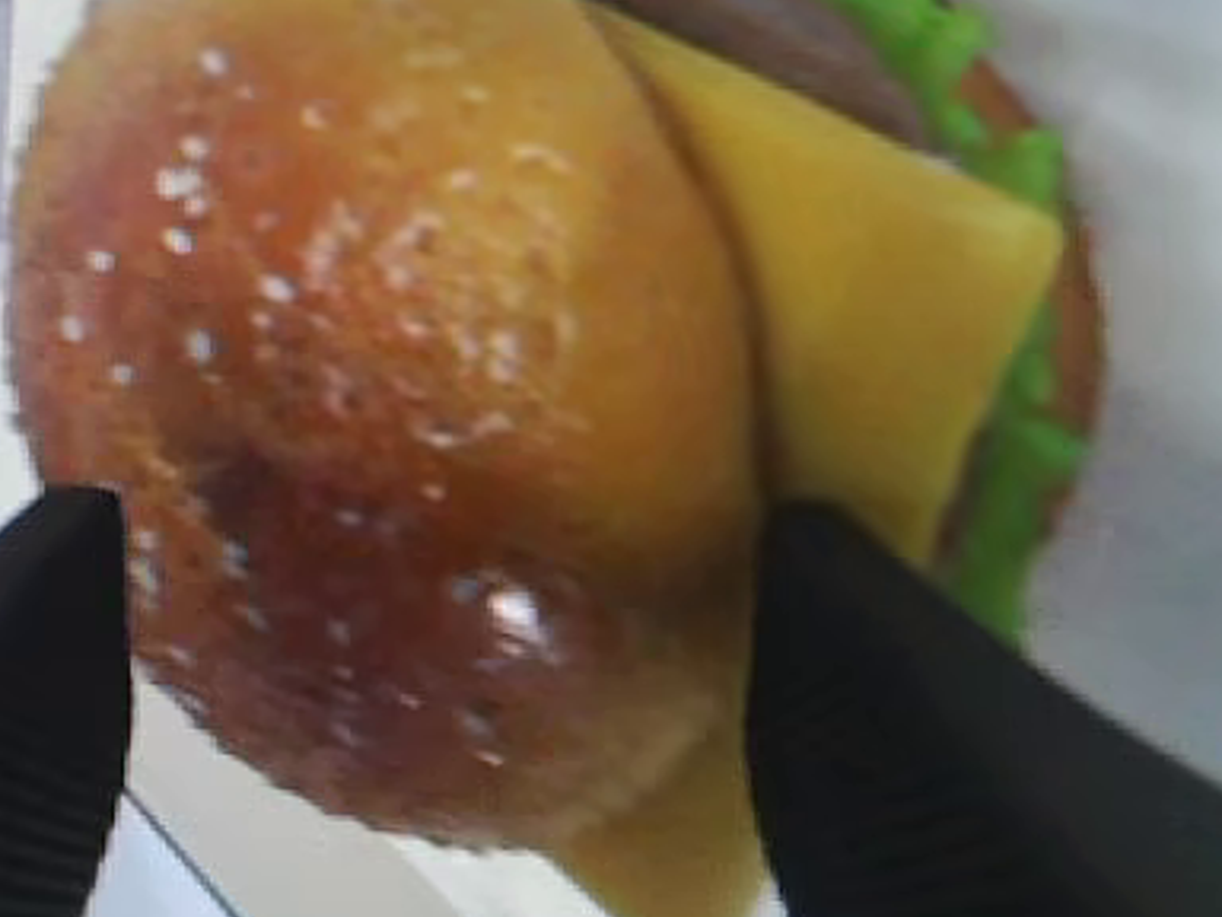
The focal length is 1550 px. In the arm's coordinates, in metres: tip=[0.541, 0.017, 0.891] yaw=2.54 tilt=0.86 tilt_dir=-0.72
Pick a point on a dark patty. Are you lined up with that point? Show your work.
Dark patty: pixel (692, 1)
Going straight down, the gripper lands at: (454, 574)
Offset right in the picture: about -0.004 m
Offset up in the picture: about 0.042 m
Picture right, in the arm's axes = (cos(yaw), sin(yaw)) = (cos(2.54), sin(2.54)) = (-0.824, 0.566)
Picture up, in the arm's axes = (-sin(yaw), cos(yaw)) = (-0.566, -0.824)
Move = offset right * picture right + offset up * picture up = -0.004 * (-0.824, 0.566) + 0.042 * (-0.566, -0.824) = (-0.020, -0.037) m
New position = tip + move = (0.541, 0.017) + (-0.020, -0.037) = (0.521, -0.020) m
Length of the move = sqrt((-0.020)^2 + (-0.037)^2) = 0.042 m
Lined up (within 0.02 m)? 0.042 >= 0.02, so no
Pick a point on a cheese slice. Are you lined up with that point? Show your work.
Cheese slice: pixel (835, 284)
Going straight down, the gripper lands at: (454, 574)
Offset right in the picture: about 0.017 m
Offset up in the picture: about 0.024 m
Picture right, in the arm's axes = (cos(yaw), sin(yaw)) = (cos(2.54), sin(2.54)) = (-0.824, 0.566)
Picture up, in the arm's axes = (-sin(yaw), cos(yaw)) = (-0.566, -0.824)
Move = offset right * picture right + offset up * picture up = 0.017 * (-0.824, 0.566) + 0.024 * (-0.566, -0.824) = (-0.028, -0.010) m
New position = tip + move = (0.541, 0.017) + (-0.028, -0.010) = (0.513, 0.007) m
Length of the move = sqrt((-0.028)^2 + (-0.010)^2) = 0.030 m
Lined up (within 0.02 m)? 0.030 >= 0.02, so no
